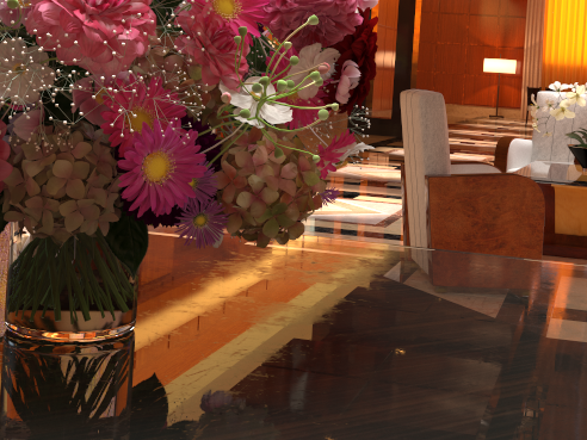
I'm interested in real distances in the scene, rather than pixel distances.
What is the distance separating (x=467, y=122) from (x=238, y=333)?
74.2 feet

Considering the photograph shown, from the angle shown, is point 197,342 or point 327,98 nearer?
point 327,98

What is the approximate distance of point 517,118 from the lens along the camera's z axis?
27213 mm

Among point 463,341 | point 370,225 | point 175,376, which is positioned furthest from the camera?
point 370,225

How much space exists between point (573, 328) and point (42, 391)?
670 millimetres

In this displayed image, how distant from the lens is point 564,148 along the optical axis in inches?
318

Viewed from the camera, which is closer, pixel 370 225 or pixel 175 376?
pixel 175 376

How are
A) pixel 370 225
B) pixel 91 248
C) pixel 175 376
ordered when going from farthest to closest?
pixel 370 225 → pixel 91 248 → pixel 175 376

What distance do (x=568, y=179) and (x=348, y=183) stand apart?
3.81 meters

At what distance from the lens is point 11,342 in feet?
3.74

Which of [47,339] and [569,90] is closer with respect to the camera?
[47,339]

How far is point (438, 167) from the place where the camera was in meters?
4.97

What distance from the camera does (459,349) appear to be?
1204 mm

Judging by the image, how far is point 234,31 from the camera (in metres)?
0.99

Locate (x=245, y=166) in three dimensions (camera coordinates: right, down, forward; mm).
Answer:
(-46, -52, 1017)

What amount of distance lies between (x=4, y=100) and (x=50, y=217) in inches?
4.4

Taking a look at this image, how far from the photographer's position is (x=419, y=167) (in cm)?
508

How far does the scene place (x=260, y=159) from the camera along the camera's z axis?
1014mm

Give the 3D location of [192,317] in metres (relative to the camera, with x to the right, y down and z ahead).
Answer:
(-0.12, 0.11, 1.29)

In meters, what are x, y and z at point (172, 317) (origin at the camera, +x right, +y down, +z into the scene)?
(-0.14, 0.11, 1.28)

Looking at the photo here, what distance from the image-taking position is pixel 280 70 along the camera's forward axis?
107 centimetres

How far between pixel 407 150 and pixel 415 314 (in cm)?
405

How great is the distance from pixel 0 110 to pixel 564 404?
62cm
